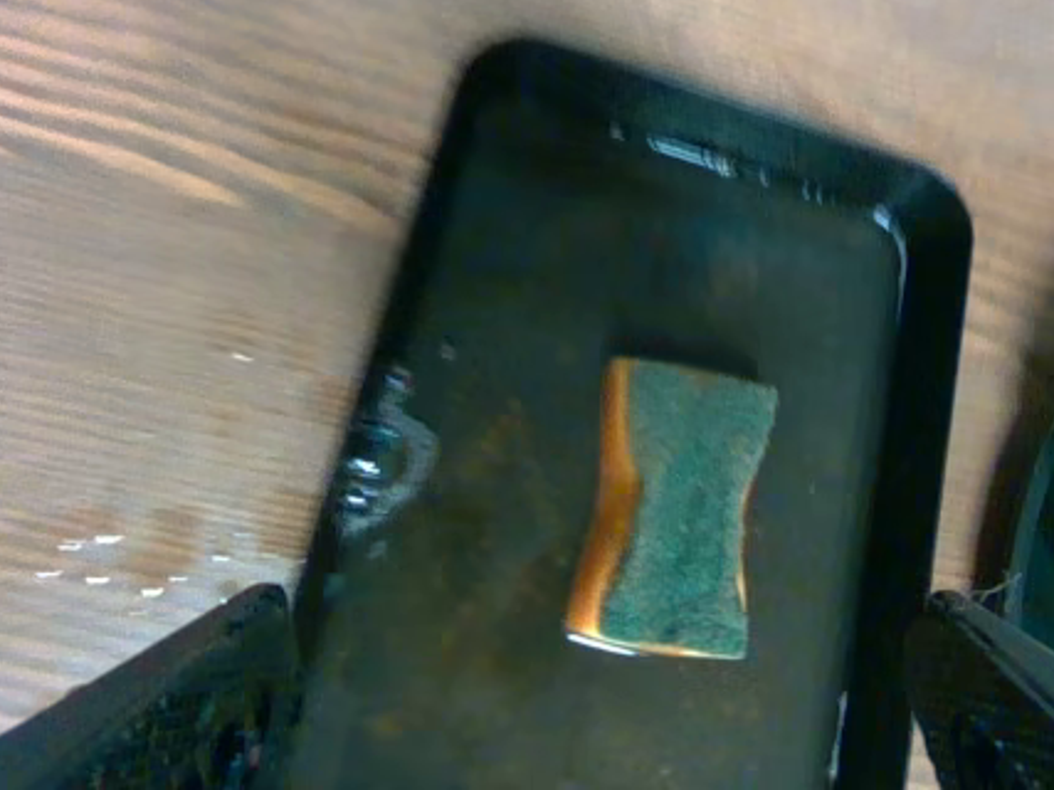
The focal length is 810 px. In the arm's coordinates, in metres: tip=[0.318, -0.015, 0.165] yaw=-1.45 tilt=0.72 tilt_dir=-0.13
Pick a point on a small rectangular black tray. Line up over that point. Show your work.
Small rectangular black tray: pixel (477, 517)
Where the gripper would land: (485, 574)
Offset right in the picture ~ -0.003 m
Offset up in the picture ~ 0.017 m
Picture right, in the arm's axes = (cos(yaw), sin(yaw)) = (cos(-1.45), sin(-1.45)) = (0.121, -0.993)
Picture up, in the arm's axes = (-sin(yaw), cos(yaw)) = (0.993, 0.121)
Move = offset right * picture right + offset up * picture up = -0.003 * (0.121, -0.993) + 0.017 * (0.993, 0.121) = (0.017, 0.005) m
Target = tip + move = (0.318, -0.015) + (0.017, 0.005) = (0.335, -0.010) m
Distance to move = sqrt(0.017**2 + 0.005**2) = 0.018 m
Lined up before moving (within 0.02 m)? 0.018 < 0.02, so yes
